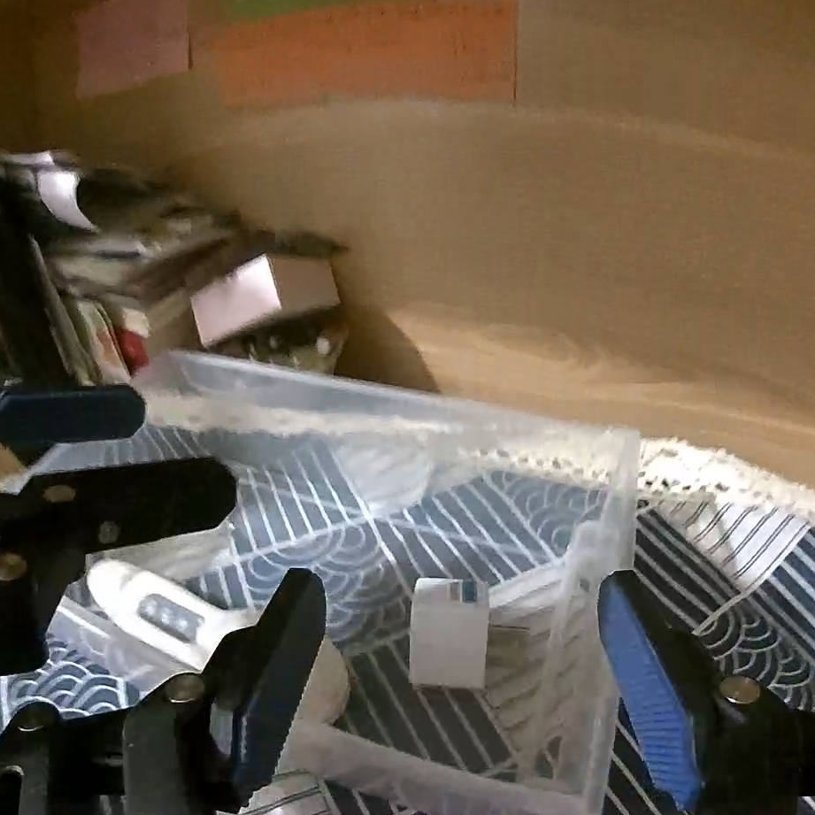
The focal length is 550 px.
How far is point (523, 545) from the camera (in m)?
0.274
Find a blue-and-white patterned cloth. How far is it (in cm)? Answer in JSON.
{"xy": [795, 606], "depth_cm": 23.7}
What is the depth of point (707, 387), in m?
0.314
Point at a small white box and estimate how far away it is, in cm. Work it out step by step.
Location: (446, 611)
Opposite edges: (410, 631), (488, 635)
Size in the image = √((488 - 410)² + (635 - 631)²) = 78 px
True size ≈ 3.0 cm
Depth = focal length · true size / size in the image = 550 · 3.0 / 78 = 21.2 cm
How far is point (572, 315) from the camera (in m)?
0.321
